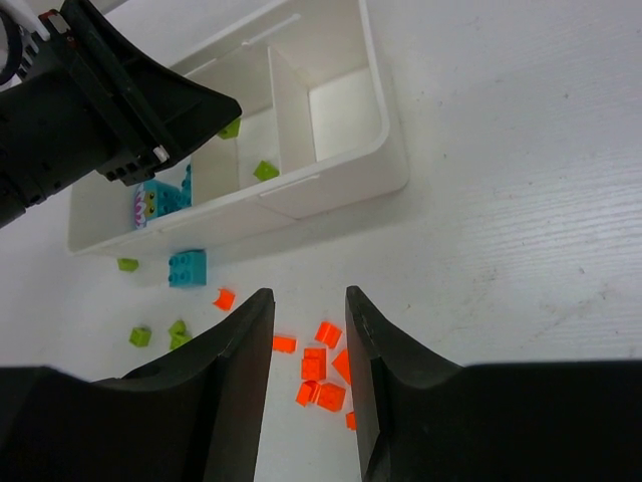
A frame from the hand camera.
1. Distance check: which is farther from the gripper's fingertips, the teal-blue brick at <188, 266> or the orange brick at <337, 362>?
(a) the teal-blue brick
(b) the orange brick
a
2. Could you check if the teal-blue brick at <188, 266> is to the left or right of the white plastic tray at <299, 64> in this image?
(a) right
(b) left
b
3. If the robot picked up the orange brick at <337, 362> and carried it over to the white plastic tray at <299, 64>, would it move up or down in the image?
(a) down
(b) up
b
